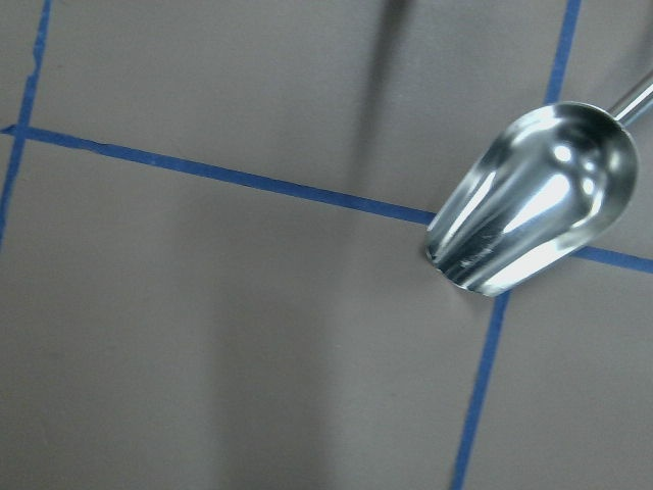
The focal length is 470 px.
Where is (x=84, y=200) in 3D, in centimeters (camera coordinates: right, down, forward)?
(-19.5, -3.4, 37.8)

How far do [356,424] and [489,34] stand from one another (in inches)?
12.37

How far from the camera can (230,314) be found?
1.218 ft

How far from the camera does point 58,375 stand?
0.381 metres

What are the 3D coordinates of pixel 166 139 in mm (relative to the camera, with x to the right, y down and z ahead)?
(-127, -82, 373)

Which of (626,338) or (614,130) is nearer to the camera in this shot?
(614,130)

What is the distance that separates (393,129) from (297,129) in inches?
2.91

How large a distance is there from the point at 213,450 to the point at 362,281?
0.179 meters

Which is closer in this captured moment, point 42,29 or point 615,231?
point 615,231

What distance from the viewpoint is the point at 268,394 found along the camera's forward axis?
1.214 feet

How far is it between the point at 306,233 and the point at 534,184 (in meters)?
0.169

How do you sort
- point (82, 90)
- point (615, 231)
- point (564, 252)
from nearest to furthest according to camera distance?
point (564, 252), point (615, 231), point (82, 90)

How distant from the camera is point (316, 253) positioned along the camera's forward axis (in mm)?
367

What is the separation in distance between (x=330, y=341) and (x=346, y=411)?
0.056m

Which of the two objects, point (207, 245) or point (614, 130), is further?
point (207, 245)

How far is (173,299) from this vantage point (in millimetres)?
374

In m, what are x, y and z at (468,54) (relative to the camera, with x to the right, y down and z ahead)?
(0.107, -0.143, 0.356)

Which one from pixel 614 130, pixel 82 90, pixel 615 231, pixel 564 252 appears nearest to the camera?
pixel 614 130

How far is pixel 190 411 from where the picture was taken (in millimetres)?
374

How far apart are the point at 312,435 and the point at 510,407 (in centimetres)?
15.3

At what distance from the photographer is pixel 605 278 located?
352mm

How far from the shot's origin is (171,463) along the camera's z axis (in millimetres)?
376

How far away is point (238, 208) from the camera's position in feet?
1.214
